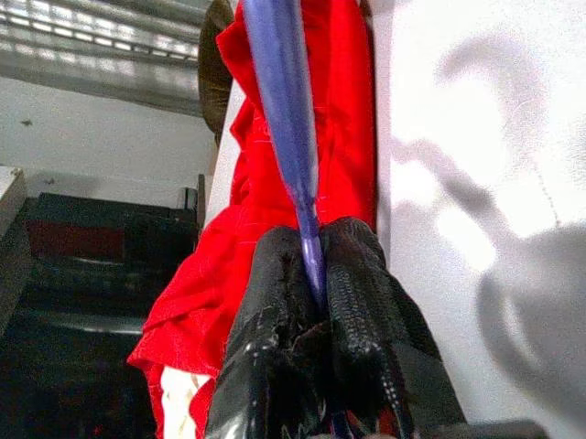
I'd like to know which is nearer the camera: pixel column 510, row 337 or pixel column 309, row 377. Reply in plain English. Weighing pixel column 510, row 337 against pixel column 309, row 377 for camera distance, the nearer is pixel column 309, row 377.
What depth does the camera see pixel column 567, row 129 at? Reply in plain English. The estimated depth of pixel column 567, row 129 from the camera is 10.1 cm.
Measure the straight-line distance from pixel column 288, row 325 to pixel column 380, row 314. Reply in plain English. Taking depth into account, pixel column 288, row 325 and pixel column 380, row 314 are 1.6 cm apart.
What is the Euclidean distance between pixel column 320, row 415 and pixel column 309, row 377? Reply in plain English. Going straight from pixel column 320, row 415 to pixel column 309, row 377 covers 0.8 cm.
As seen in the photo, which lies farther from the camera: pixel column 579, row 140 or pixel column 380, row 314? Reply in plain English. As for pixel column 579, row 140 and pixel column 380, row 314, the farther away is pixel column 579, row 140.
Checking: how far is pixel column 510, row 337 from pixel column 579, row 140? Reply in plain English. Measured in 3D, the distance from pixel column 510, row 337 to pixel column 579, row 140 is 5.7 cm.
